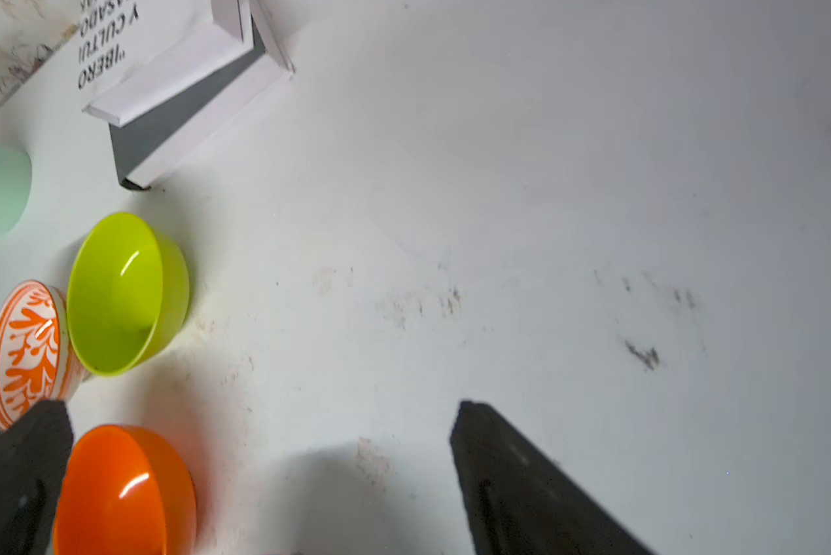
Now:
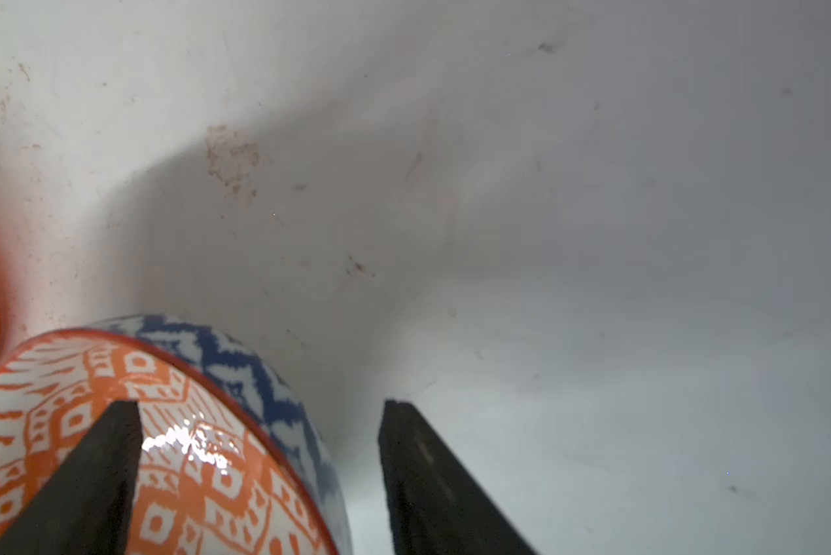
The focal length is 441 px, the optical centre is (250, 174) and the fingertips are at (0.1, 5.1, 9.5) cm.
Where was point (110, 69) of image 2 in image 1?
[304, 382]
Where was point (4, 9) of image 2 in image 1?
[246, 324]
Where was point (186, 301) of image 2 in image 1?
[332, 549]
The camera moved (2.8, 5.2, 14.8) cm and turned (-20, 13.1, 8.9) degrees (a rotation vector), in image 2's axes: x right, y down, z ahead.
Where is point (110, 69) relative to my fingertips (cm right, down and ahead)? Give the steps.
Match in image 1: (304, 382)
Lens distortion: small, but non-square pixels can throw off triangulation
Estimated depth ≈ 15.8 cm
Right of the camera ≈ -5.0 cm
Down from the camera ≈ -3.5 cm
From the fingertips = (right, down, depth) − fingertips = (-5.0, -3.5, 15.8) − (0.1, 5.1, 9.5) = (-5.1, -8.6, 6.3) cm
If I closed now, would that point be between the fingertips? no
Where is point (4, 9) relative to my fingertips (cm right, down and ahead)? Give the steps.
Match in image 1: (246, 324)
Lens distortion: small, but non-square pixels can throw off triangulation
Estimated depth ≈ 17.2 cm
Right of the camera ≈ -9.7 cm
Down from the camera ≈ -6.0 cm
From the fingertips = (right, down, depth) − fingertips = (-9.7, -6.0, 17.2) − (0.1, 5.1, 9.5) = (-9.8, -11.1, 7.7) cm
If I closed now, would that point be between the fingertips? no
